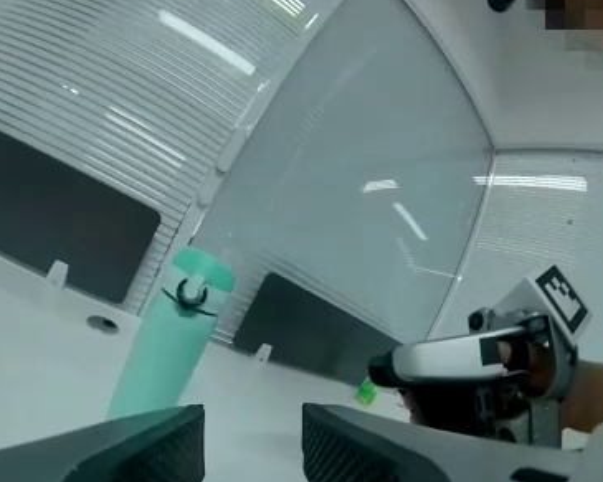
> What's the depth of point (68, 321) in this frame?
31.2 cm
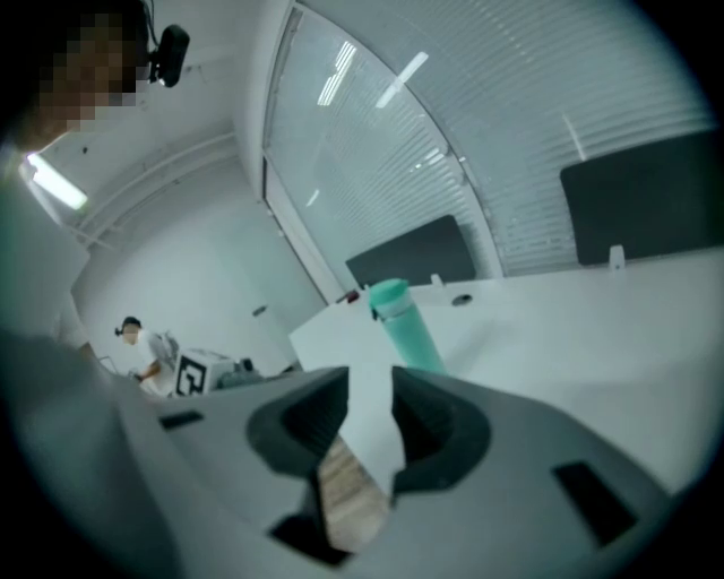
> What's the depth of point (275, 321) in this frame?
211.5 cm
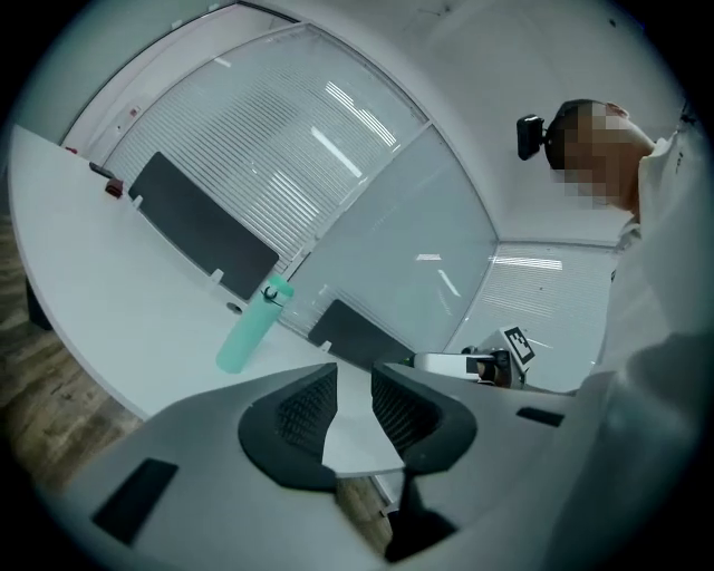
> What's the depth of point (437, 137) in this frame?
94.3 cm
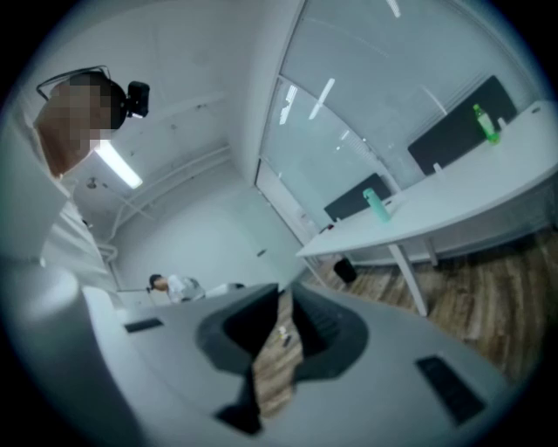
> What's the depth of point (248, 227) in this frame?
273.7 cm
